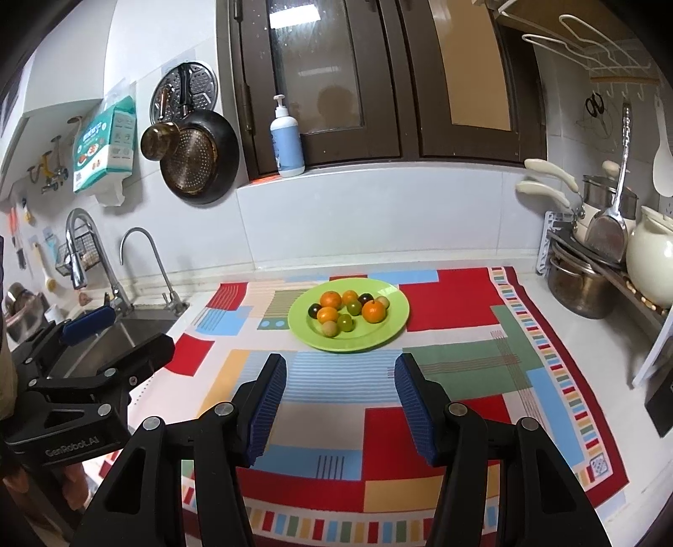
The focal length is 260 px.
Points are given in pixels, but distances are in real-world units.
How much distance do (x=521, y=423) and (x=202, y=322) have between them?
567 millimetres

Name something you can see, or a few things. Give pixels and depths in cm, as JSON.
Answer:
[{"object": "green plate", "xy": [391, 320], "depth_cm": 43.3}, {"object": "colourful patchwork cloth", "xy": [454, 370], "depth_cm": 33.3}]

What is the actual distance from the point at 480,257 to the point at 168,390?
685 mm

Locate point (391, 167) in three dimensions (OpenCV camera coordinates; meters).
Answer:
(0.102, -0.246, 0.474)

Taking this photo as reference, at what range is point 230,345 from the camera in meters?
0.44

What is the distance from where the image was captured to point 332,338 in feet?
1.39

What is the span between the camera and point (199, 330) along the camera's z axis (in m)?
0.48

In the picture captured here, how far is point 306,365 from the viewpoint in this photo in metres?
0.38

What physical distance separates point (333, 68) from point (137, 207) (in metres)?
0.63

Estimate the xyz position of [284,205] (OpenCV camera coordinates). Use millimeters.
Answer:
(-120, -180, 531)

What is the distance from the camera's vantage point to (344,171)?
0.48 meters

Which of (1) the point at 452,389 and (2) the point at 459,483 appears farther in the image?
(1) the point at 452,389

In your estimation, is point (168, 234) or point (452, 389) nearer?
point (452, 389)

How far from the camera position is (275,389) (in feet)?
0.34

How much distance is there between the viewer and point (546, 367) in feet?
0.96

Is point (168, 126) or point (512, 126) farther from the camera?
point (512, 126)

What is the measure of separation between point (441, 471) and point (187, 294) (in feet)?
2.35

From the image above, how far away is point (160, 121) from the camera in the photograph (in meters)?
0.39
